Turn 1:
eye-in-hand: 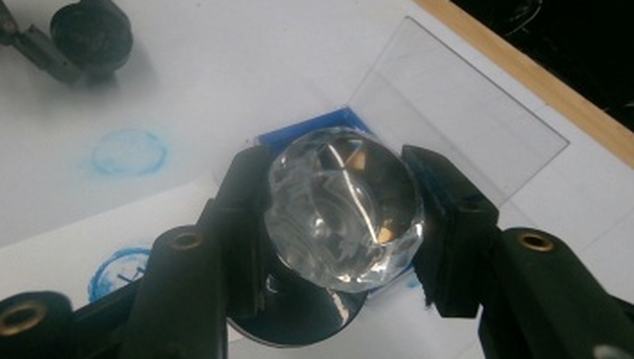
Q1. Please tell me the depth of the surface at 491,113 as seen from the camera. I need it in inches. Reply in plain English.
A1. Somewhere near 9.8 inches.

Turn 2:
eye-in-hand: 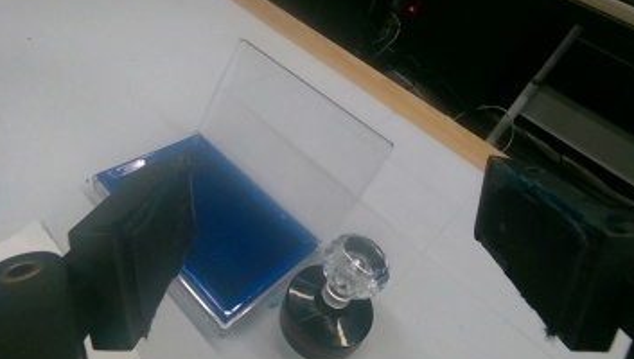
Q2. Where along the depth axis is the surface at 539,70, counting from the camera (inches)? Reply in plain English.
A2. The depth is 58.3 inches.

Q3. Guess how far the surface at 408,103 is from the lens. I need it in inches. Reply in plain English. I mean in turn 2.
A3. Estimated at 20.1 inches.

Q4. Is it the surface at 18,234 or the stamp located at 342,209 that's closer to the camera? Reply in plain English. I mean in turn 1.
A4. The stamp located at 342,209, by the look of it.

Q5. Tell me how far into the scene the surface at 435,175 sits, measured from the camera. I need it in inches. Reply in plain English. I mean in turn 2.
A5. I'd say 15.2 inches.

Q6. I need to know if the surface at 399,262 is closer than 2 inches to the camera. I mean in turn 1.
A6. No.

